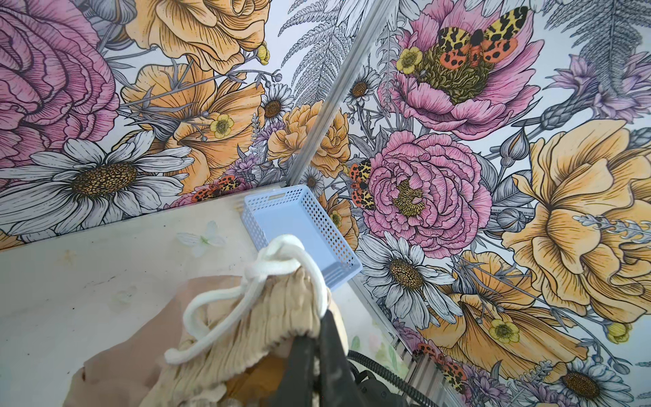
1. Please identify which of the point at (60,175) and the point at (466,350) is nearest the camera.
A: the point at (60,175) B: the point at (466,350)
A
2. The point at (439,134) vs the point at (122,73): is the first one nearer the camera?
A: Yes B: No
B
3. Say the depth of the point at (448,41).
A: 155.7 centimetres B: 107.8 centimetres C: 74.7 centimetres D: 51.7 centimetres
D
